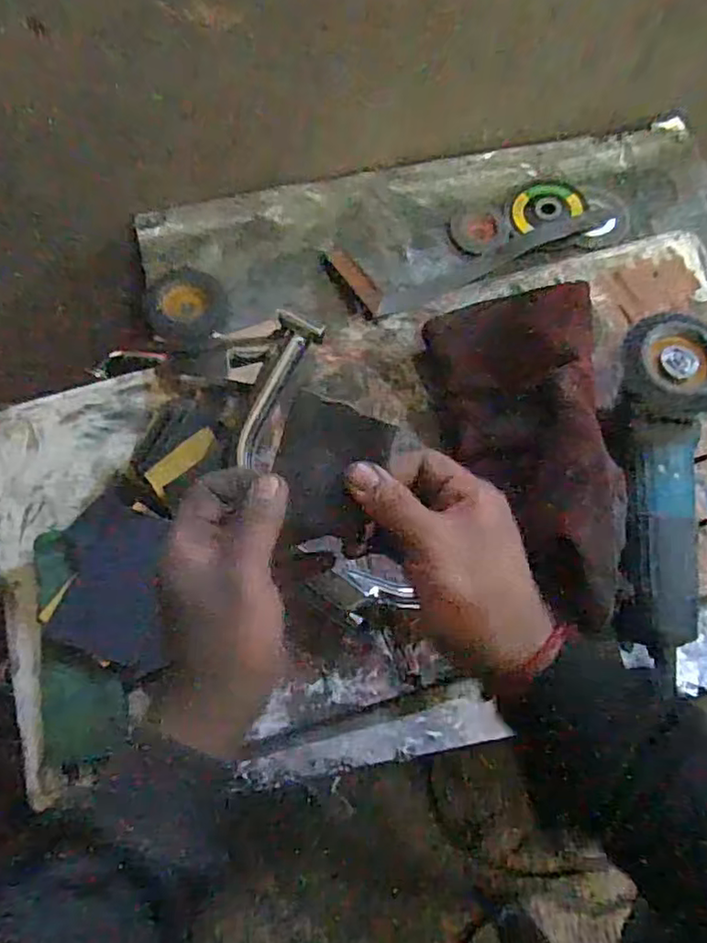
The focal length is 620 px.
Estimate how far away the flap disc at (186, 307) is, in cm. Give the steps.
Endpoints: (145, 307), (228, 307)
Physical span ≈ 8.6 cm
Span in the image = 228 − 145 = 83 px
Depth = focal length × physical span / span in the image = 620 × 8.6 / 83 = 64.2 cm
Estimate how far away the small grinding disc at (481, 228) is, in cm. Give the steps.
Endpoints: (447, 230), (508, 230)
Physical span ≈ 6.7 cm
Span in the image = 508 − 447 = 61 px
Depth = focal length × physical span / span in the image = 620 × 6.7 / 61 = 68.1 cm
